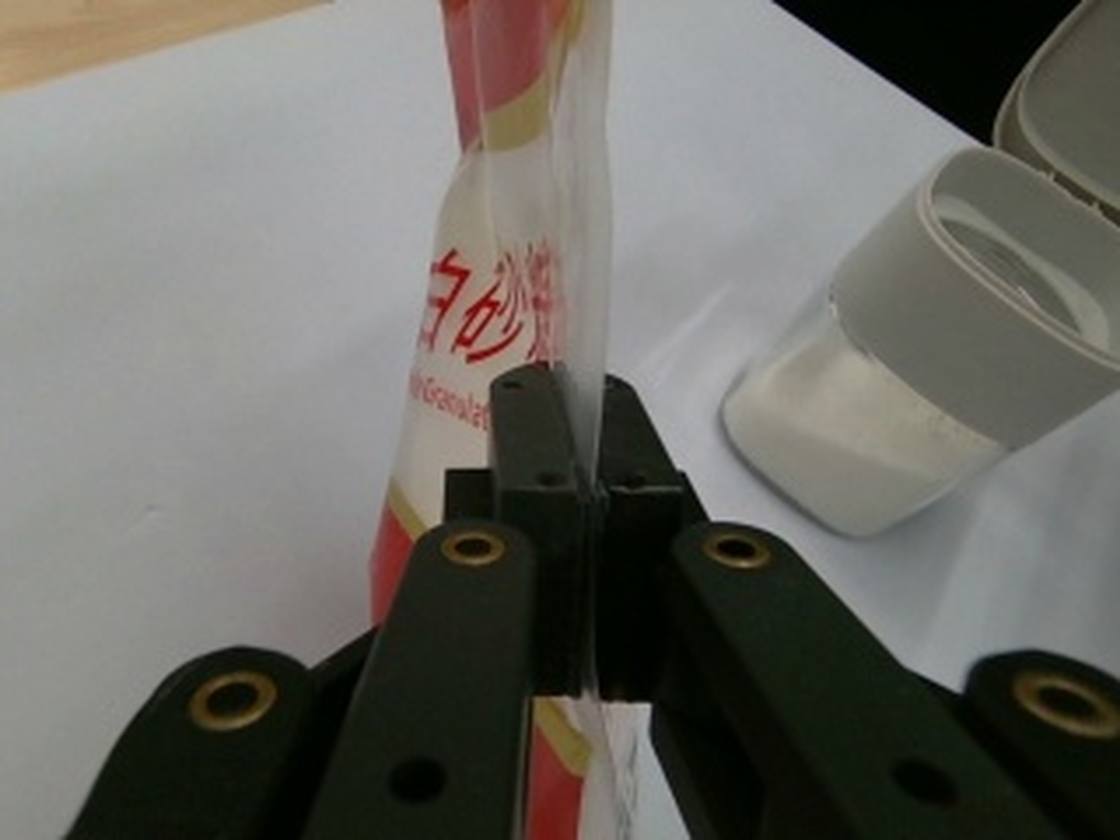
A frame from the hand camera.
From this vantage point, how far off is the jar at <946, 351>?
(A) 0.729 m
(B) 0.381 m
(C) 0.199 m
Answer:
(C) 0.199 m
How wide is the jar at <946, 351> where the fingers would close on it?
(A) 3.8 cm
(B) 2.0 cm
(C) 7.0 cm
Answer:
(C) 7.0 cm
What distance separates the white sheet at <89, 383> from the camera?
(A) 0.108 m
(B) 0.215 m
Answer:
(B) 0.215 m
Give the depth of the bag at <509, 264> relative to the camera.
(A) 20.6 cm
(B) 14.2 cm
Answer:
(B) 14.2 cm
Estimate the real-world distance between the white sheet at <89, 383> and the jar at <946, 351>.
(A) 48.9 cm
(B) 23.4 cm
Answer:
(B) 23.4 cm
